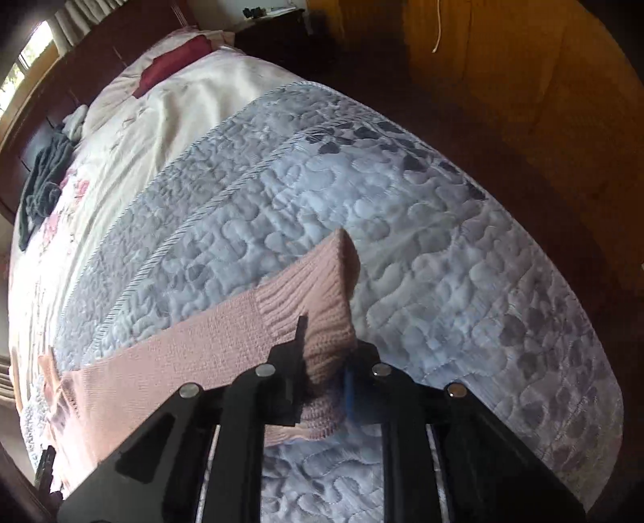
Where along the depth axis is the quilt at (442, 261), counting from the camera?
[A] 27.1 centimeters [B] 15.0 centimeters
B
Less than 10 centimeters between the lens and the spot at (147, 397)?
[A] No [B] Yes
A
Guess how far the spot at (387, 449) is from the lens.
[A] 7.4 centimeters [B] 5.1 centimeters [C] 10.7 centimeters [D] 3.5 centimeters
B
If I'm looking through this camera, how far away is the spot at (154, 252)?
[A] 79.6 centimeters [B] 41.9 centimeters [C] 22.1 centimeters
C
Could you estimate how far the spot at (458, 314) is from the camera?
[A] 13.6 centimeters [B] 28.2 centimeters [C] 3.2 centimeters [D] 6.6 centimeters
A
